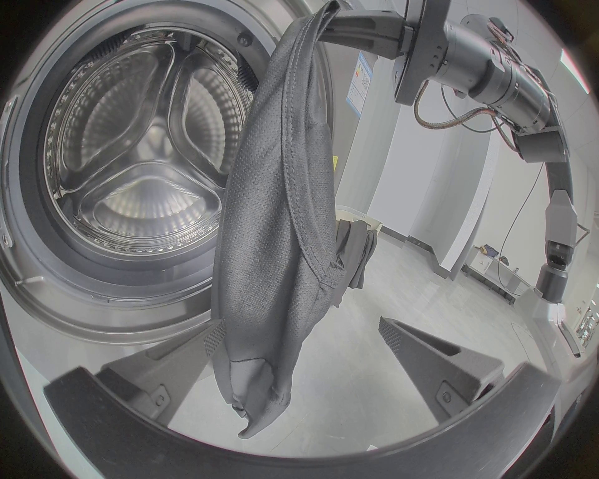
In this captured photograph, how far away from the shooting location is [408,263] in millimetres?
1387

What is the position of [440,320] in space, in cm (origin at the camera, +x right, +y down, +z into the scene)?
(82.5, 47.5, 69.3)

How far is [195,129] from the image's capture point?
30.1cm

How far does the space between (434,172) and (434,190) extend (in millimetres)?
239

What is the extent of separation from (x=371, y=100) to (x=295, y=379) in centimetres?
194.5

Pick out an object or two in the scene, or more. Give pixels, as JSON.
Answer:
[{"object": "garment", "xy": [274, 218]}, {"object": "hem", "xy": [256, 386]}]

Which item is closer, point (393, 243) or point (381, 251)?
point (381, 251)

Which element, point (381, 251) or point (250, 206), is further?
point (381, 251)

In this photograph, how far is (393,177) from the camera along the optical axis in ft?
6.50

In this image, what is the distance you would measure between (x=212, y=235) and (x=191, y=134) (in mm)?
277

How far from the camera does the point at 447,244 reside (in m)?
1.36

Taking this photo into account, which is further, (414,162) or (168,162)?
(414,162)

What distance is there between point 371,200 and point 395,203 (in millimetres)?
347

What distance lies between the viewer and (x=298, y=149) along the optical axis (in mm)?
85

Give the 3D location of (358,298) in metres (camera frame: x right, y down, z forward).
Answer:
(0.292, 0.291, 0.738)

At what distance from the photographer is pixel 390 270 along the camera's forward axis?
3.713 ft

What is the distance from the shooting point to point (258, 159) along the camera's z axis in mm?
83

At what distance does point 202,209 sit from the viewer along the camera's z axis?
427 millimetres
